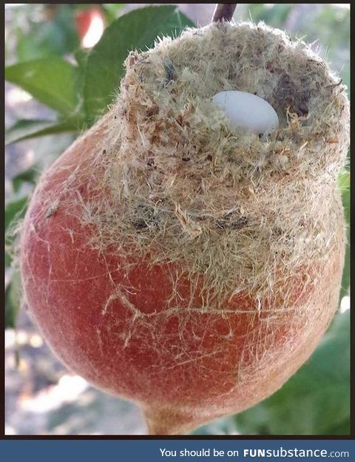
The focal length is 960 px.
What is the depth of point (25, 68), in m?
0.23
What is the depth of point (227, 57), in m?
0.18
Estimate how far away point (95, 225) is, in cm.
17.3
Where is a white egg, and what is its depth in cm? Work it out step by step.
Position in the image: (248, 111)
Edges: (214, 94), (278, 126)
Apparent size = √((278 − 214)² + (126 − 94)²) = 72 px
True size ≈ 1.3 cm
Depth = focal length × true size / apparent size = 960 × 1.3 / 72 = 17.3 cm
